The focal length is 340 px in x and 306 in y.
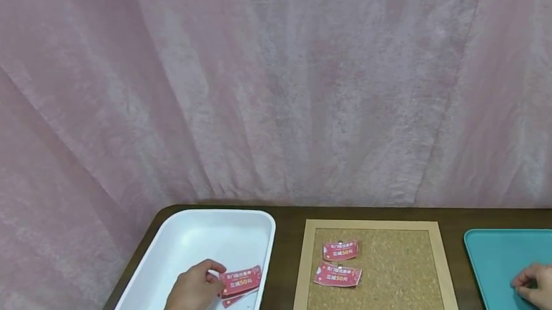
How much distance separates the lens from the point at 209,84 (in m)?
0.627

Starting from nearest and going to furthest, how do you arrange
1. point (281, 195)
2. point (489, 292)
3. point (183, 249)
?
point (489, 292)
point (183, 249)
point (281, 195)

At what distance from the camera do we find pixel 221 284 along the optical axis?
0.695m

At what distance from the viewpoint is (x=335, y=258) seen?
0.729 meters

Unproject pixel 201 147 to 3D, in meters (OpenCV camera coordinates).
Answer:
(-0.154, -0.019, 0.767)

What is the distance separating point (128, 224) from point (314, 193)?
419mm

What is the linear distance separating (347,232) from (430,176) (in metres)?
0.233

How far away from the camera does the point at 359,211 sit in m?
0.831

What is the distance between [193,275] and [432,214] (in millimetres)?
534

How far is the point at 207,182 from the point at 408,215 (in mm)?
490

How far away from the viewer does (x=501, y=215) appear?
76.4 cm

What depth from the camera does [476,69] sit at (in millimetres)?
505

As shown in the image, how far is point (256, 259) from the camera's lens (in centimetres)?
76.1

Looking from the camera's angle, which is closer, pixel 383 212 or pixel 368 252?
pixel 368 252

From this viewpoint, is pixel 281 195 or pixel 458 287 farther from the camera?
pixel 281 195

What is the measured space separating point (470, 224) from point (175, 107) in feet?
2.280

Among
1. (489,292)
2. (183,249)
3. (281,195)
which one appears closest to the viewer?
(489,292)

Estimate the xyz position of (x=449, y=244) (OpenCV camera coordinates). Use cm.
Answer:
(37.3, 21.6, 71.3)

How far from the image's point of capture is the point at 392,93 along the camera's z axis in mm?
565

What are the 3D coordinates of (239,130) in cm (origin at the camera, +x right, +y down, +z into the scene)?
(-6.9, -5.5, 69.6)

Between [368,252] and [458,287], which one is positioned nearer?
[458,287]

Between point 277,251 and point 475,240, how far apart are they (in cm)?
43.3

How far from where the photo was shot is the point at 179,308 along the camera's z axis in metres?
0.586
